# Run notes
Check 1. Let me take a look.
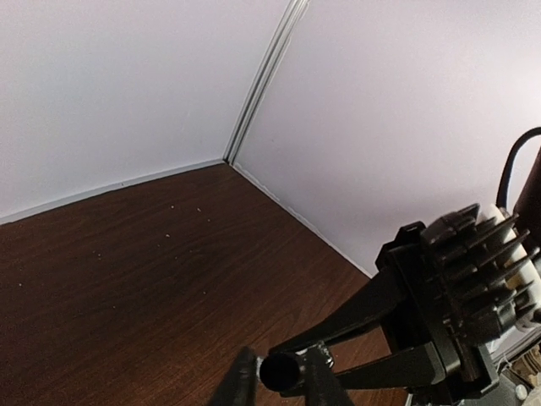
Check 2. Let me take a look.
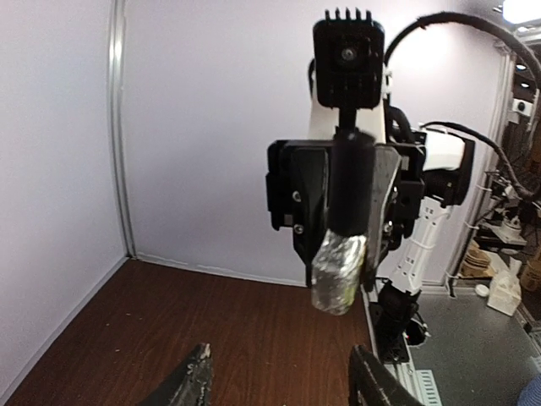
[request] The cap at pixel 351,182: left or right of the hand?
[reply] right
